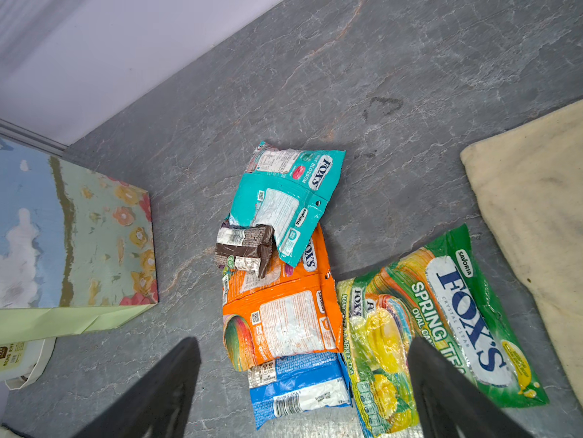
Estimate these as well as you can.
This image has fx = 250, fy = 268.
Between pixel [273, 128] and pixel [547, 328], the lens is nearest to pixel [547, 328].
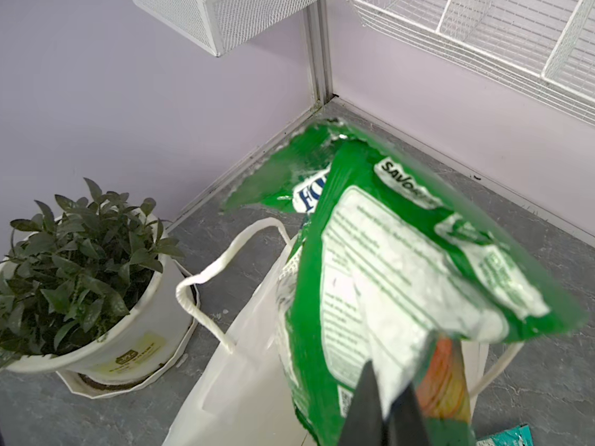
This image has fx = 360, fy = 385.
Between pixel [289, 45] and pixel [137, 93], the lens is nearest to pixel [137, 93].
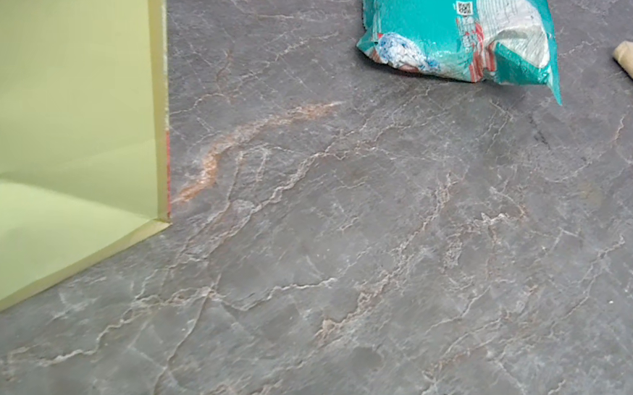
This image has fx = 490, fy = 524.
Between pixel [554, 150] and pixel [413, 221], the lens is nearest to pixel [413, 221].
